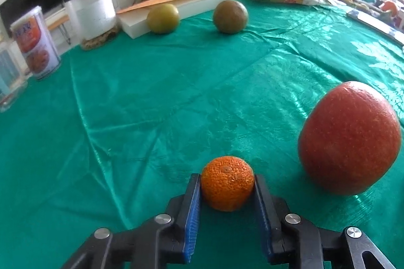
Would a 60 mm slot accommodate the small orange mandarin at 227,187 widthwise? Write 1 for yes and 0 for no. Answer: 1
between the small orange mandarin at 227,187 and the large red apple at 350,142 which is further from camera Answer: The small orange mandarin is the more distant one.
